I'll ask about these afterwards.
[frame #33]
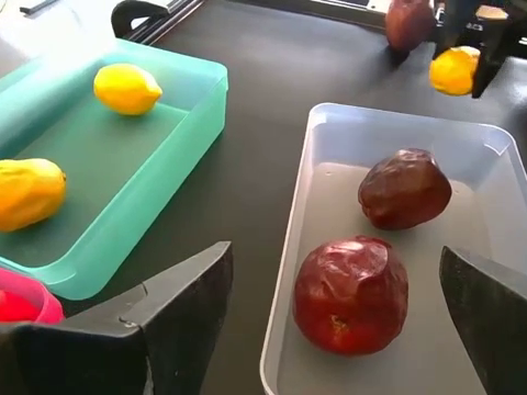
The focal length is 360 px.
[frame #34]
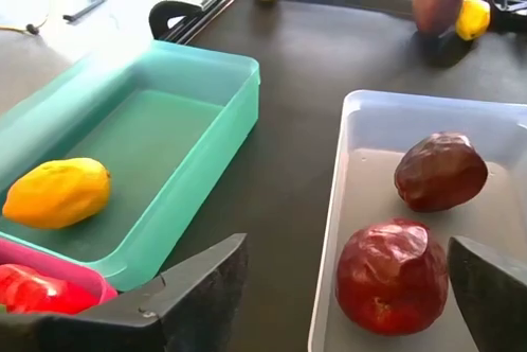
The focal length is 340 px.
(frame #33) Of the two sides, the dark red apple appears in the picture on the right.
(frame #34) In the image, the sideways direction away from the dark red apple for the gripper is left.
